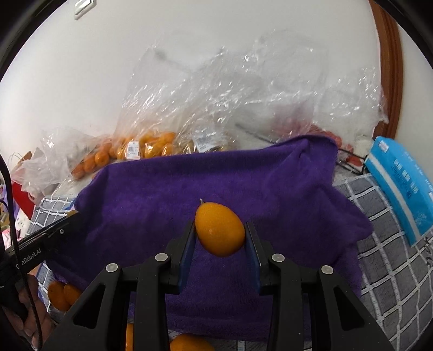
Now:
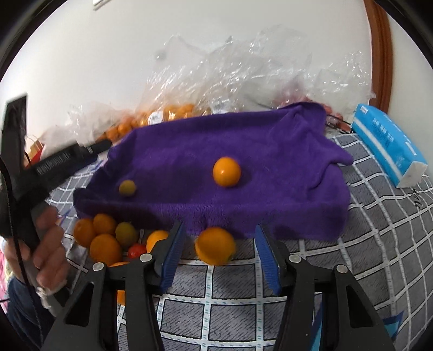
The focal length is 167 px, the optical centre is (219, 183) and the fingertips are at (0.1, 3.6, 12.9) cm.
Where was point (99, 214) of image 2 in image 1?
[68, 284]
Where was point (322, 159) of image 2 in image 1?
[335, 230]
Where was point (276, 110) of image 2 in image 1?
[276, 146]
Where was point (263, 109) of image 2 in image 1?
[259, 145]
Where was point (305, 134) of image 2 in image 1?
[314, 189]
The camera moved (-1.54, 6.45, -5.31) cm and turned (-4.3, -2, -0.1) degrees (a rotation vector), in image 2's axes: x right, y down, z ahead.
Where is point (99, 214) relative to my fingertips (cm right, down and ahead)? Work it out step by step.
Match in image 1: (68, 284)
Lens distortion: too large to triangulate
Estimated depth ≈ 16.4 cm
Right of the camera ≈ -14.7 cm
Down from the camera ≈ 3.8 cm
From the fingertips = (right, down, depth) - fingertips = (-14.7, 3.8, 16.4) - (0.1, 3.6, 12.9) = (-14.8, 0.2, 3.5) cm
Between the fingers? no
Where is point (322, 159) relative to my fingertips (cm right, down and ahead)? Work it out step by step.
Match in image 1: (335, 230)
Lens distortion: too large to triangulate
Estimated depth ≈ 15.8 cm
Right of the camera ≈ 11.4 cm
Down from the camera ≈ -2.7 cm
From the fingertips = (right, down, depth) - fingertips = (11.4, -2.7, 15.8) - (0.1, 3.6, 12.9) = (11.3, -6.3, 2.9) cm
Between the fingers? no
